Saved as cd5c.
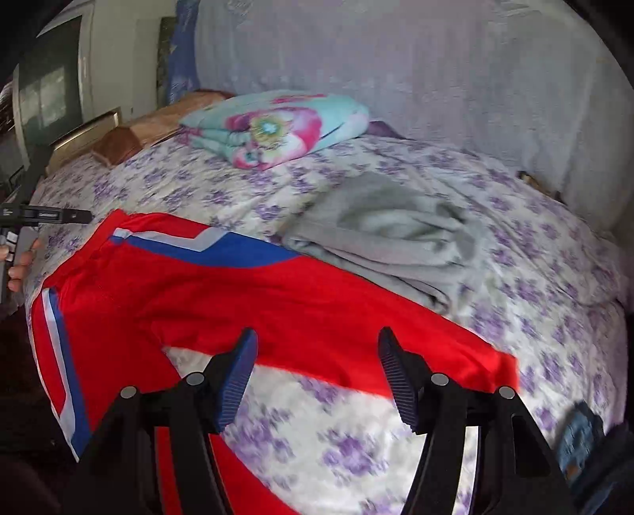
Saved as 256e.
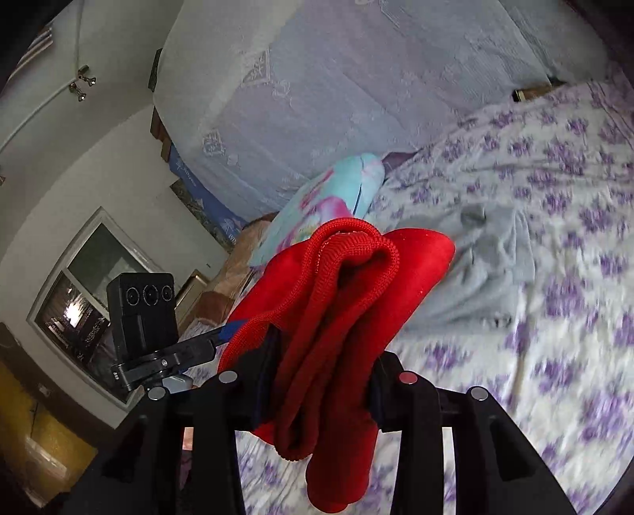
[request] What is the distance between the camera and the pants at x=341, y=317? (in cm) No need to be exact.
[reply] The estimated depth of the pants at x=341, y=317 from the camera is 9cm.
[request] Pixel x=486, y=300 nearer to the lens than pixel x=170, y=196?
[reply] Yes.
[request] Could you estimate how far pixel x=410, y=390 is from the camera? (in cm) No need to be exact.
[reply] The distance from the camera to pixel x=410, y=390 is 7cm.
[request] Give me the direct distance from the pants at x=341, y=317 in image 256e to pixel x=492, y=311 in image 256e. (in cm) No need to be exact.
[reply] A string stretched from the pants at x=341, y=317 in image 256e to pixel x=492, y=311 in image 256e would measure 25cm.
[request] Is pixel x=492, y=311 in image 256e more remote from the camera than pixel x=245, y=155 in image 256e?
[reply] No.
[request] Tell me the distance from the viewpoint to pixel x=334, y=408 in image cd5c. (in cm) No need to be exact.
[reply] Looking through the camera, pixel x=334, y=408 in image cd5c is about 20cm away.
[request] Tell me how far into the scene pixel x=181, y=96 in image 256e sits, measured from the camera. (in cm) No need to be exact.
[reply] The distance between the camera and pixel x=181, y=96 in image 256e comes out to 81cm.
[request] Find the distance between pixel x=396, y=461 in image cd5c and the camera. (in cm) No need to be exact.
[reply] The estimated depth of pixel x=396, y=461 in image cd5c from the camera is 17cm.
